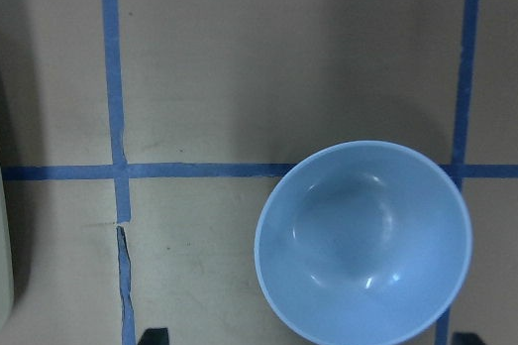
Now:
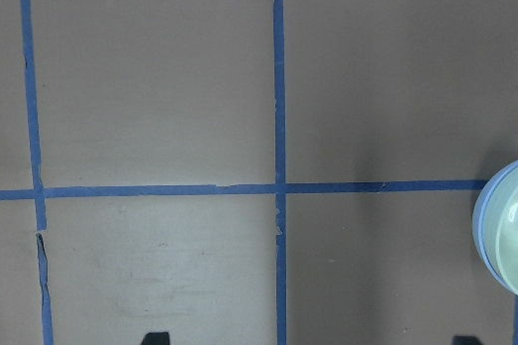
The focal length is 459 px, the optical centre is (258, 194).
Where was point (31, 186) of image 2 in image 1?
[109, 161]
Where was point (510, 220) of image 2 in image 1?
out of view
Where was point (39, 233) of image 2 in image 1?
[120, 226]
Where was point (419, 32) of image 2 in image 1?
out of view
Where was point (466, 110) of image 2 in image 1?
out of view
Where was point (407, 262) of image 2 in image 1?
out of view
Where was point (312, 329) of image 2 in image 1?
out of view
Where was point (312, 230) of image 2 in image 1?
[496, 227]
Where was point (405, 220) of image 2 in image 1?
out of view
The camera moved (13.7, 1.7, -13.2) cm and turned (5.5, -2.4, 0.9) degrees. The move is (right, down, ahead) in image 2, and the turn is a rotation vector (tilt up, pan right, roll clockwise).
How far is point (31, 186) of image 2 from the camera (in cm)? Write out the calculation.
Match in image 1: (109, 161)
Lens distortion: small
Without the rotation = (109, 161) rotated by (-5.5, 2.4, -0.9) degrees = (130, 207)
Shift in x = 130 - 31 = 99 px
Pixels from centre = 130 - 258 = -128 px
Depth = (focal length * move right - pixels from centre * move ahead) / shift = (459 * 13.7 - (-128) * (-13.2)) / 99 = (6288.3 - 1689.6) / 99 = 4598.7 / 99 = 46.5 cm
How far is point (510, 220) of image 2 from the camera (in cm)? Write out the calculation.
Match in image 1: out of view, so can't triangulate
Depth by eye ≈ 43.9 cm
